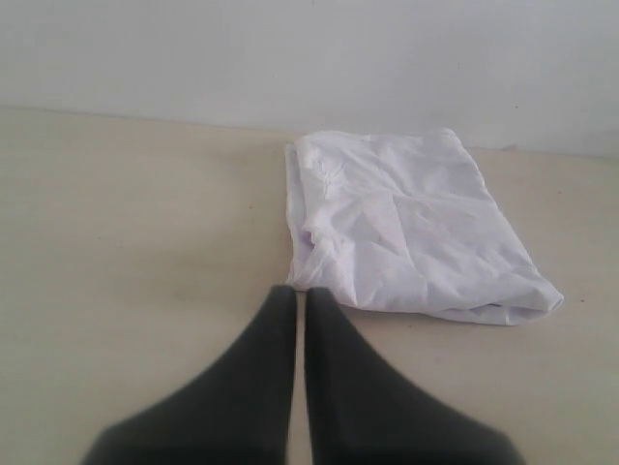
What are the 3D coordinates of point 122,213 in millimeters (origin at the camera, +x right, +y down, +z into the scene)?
(-184, 2, 474)

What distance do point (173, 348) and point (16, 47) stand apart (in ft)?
1.59

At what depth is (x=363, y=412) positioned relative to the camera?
0.07 m

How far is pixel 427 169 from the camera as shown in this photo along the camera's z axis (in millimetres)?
580

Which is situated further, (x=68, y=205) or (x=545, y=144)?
(x=545, y=144)

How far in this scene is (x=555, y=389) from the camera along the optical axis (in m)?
0.35

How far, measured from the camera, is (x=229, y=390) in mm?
76

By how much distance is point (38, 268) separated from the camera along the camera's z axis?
395mm

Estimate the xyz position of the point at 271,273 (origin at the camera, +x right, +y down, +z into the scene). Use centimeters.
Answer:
(-3.2, 5.5, 42.1)

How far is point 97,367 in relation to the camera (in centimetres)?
32.2

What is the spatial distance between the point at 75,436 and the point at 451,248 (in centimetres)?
32.6

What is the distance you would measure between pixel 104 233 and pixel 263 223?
149 mm

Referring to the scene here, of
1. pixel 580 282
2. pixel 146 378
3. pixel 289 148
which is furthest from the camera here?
pixel 289 148

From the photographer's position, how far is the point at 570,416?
0.33m

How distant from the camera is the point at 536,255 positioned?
0.50 metres

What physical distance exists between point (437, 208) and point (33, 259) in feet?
1.24

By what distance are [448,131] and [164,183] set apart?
377 millimetres

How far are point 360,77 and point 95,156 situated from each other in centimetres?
35.1

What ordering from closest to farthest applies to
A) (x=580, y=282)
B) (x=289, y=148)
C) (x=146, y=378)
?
(x=146, y=378)
(x=580, y=282)
(x=289, y=148)

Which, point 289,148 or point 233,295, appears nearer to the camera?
point 233,295

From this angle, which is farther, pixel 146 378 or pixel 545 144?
pixel 545 144

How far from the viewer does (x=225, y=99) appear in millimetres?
659

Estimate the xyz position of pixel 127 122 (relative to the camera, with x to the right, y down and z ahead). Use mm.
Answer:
(-248, -122, 658)
